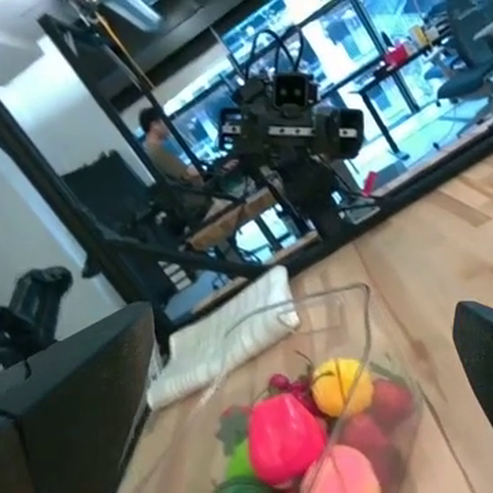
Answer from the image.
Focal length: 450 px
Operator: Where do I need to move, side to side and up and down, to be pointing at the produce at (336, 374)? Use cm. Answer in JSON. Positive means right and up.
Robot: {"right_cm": 3.7, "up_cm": -16.2}
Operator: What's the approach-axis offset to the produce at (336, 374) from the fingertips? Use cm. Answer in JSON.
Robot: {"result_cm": 19.4}
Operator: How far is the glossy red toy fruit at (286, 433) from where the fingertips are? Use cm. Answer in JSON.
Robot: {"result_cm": 23.0}
